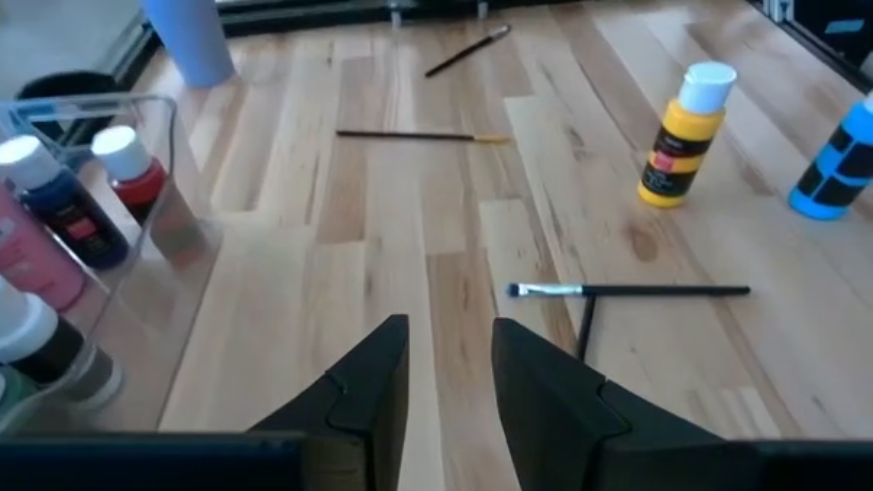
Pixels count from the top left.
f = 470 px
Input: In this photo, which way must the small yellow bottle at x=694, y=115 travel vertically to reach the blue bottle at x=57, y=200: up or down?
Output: down
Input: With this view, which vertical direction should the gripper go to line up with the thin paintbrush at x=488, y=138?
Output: up
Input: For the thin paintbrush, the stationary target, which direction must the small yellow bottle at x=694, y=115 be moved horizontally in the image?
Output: left
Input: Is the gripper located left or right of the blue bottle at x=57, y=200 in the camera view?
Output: right
